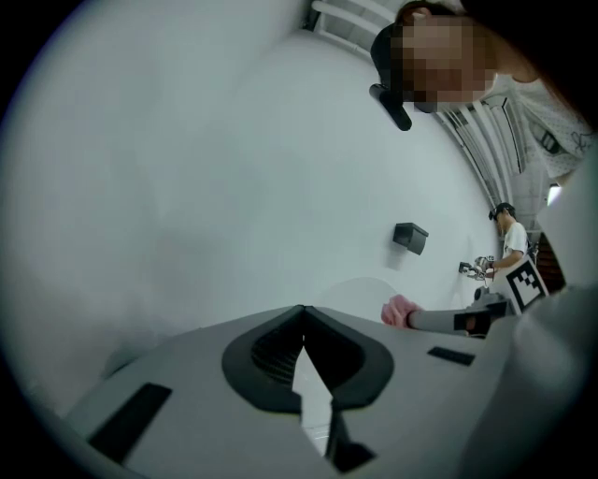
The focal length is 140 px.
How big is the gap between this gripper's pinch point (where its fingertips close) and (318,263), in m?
0.48

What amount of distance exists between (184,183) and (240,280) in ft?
1.48

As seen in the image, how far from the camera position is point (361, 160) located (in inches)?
24.38

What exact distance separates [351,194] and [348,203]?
0.05 m

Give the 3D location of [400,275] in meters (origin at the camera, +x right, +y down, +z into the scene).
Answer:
(0.562, 0.207, 0.692)

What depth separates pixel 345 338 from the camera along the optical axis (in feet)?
0.21

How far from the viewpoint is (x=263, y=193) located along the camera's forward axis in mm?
528

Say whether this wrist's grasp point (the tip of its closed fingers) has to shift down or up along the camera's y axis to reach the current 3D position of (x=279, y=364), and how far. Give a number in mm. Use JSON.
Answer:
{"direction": "down", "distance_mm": 28}

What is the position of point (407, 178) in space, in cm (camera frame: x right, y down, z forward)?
(64.4, -36.7, 69.5)

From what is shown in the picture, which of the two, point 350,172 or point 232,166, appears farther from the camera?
point 350,172

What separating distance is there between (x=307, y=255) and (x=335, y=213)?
21.7cm

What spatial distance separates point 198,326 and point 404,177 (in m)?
1.30

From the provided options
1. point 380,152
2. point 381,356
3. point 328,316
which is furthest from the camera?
point 380,152

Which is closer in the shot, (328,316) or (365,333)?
(365,333)

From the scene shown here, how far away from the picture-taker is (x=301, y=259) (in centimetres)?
56.6

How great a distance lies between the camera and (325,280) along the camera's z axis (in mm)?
591

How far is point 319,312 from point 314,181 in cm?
56.2

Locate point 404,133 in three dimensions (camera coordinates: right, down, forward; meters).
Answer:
(0.702, -0.720, 0.700)

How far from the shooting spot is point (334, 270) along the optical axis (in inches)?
23.57

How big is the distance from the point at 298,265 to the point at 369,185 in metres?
0.51

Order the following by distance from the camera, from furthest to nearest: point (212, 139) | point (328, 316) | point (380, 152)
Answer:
point (380, 152), point (212, 139), point (328, 316)

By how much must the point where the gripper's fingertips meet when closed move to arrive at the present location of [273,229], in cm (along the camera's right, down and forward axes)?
(-11.5, -8.9, 43.0)

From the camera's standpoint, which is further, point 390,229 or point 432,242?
point 432,242

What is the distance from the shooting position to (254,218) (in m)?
0.52

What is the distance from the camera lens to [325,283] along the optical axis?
592mm

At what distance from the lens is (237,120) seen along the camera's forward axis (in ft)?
1.59

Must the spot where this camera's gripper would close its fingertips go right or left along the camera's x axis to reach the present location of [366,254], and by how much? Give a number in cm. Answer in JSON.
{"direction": "right", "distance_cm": 30.4}
